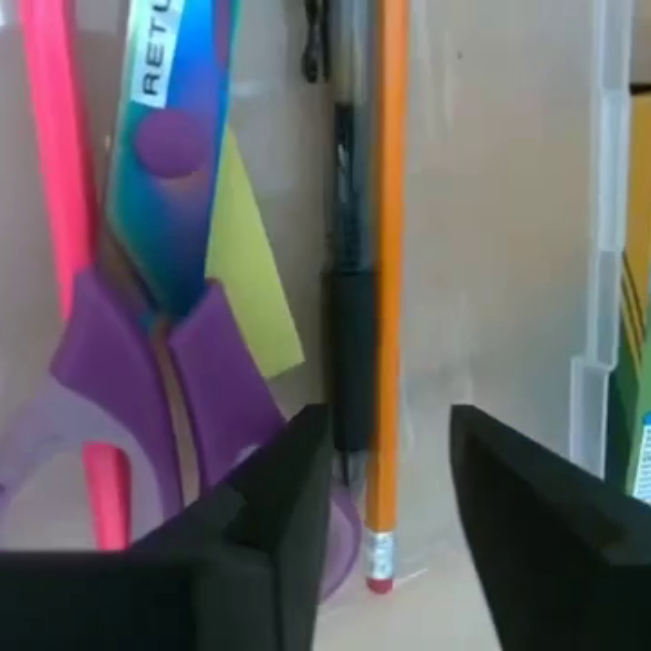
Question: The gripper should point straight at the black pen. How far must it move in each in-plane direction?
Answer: left: 0.4 inches, up: 2.6 inches

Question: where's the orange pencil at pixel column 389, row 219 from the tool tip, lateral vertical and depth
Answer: left: 0.0 inches, up: 1.4 inches, forward: 0.7 inches

